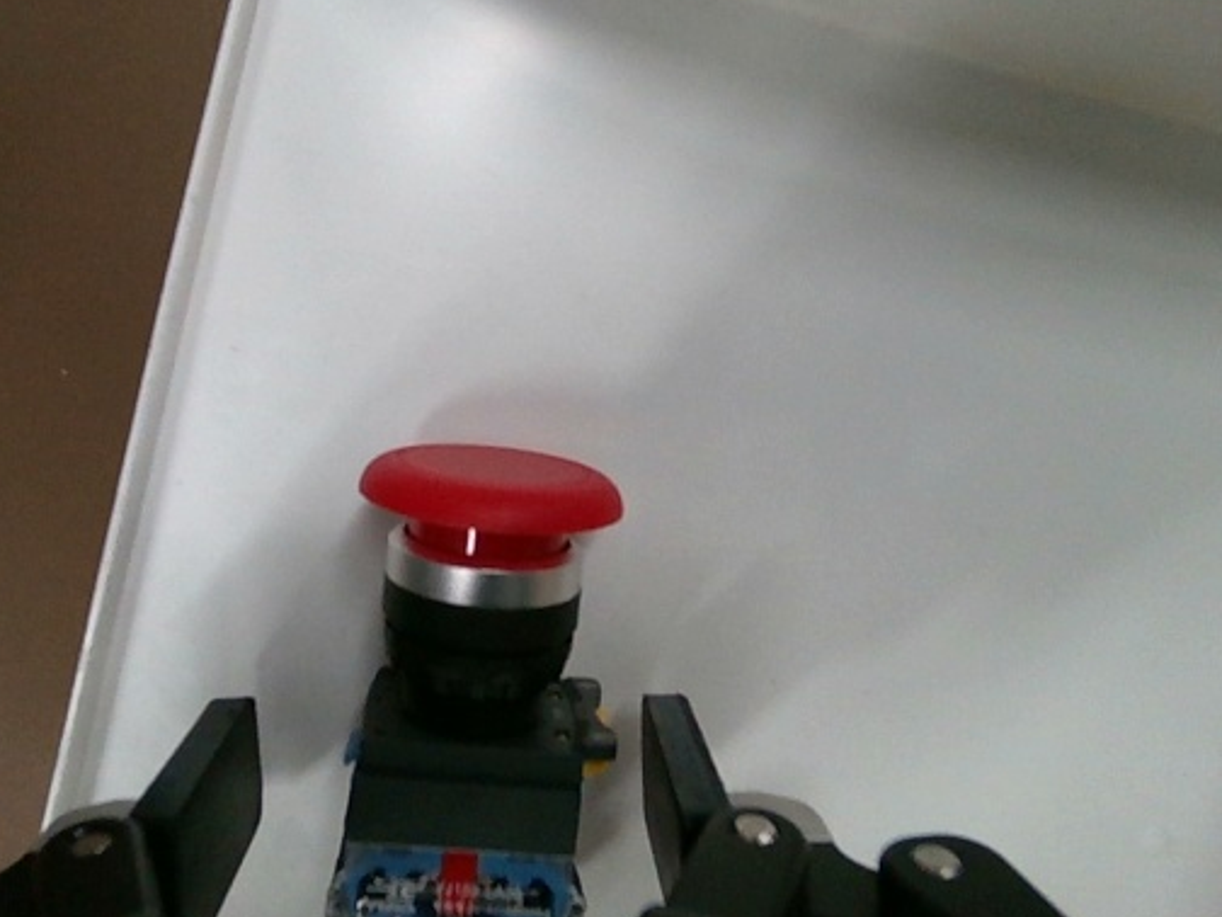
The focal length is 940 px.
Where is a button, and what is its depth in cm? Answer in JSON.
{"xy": [488, 491], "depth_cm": 13.0}
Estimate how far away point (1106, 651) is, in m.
0.17
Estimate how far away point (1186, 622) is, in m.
0.17
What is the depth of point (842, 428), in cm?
16.4
